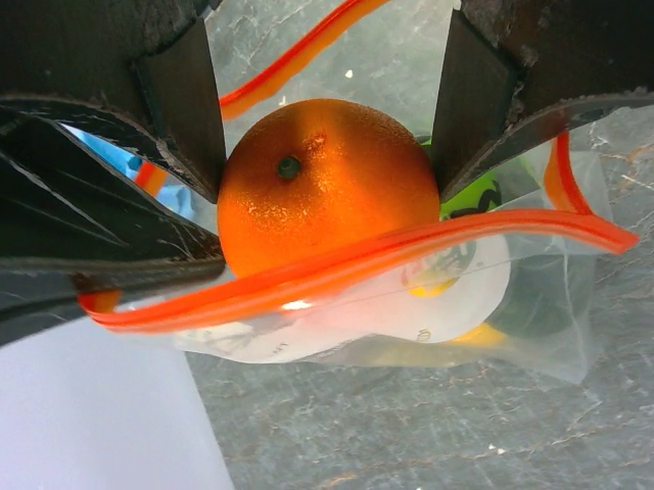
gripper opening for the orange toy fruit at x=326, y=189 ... 0.06 m
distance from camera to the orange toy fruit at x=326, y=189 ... 0.11 m
